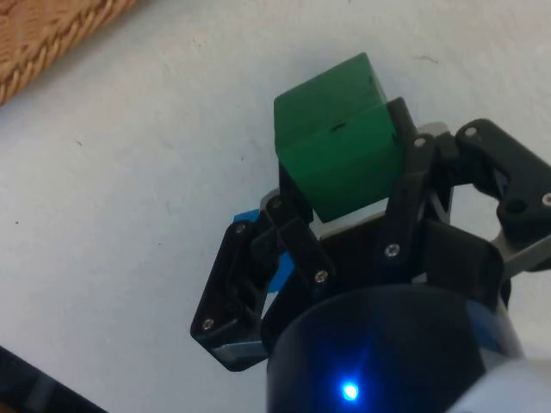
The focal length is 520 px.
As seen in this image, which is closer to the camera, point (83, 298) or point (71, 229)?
point (71, 229)

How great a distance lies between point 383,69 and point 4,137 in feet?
0.929

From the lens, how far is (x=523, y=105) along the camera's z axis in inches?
13.90

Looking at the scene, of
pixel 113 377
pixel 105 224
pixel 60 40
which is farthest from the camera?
pixel 113 377

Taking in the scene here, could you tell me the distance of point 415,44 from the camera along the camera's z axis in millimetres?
331

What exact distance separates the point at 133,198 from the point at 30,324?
22.8 cm

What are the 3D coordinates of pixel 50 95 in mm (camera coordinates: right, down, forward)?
(-160, -85, 373)

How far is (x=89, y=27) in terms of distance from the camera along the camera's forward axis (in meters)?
0.275

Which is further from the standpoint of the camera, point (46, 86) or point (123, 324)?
point (123, 324)

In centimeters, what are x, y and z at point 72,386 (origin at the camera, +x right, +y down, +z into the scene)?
(-24.4, 20.4, 63.0)

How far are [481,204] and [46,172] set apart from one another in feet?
1.124

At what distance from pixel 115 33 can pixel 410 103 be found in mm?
199

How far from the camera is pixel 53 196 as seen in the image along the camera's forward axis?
0.435 meters

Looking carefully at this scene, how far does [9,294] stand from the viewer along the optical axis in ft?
1.718

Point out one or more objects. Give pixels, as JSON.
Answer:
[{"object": "green block", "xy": [337, 146]}]

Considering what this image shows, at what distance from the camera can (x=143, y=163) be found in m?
0.406

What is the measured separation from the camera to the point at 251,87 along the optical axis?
357 mm

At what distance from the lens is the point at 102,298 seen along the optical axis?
517 mm
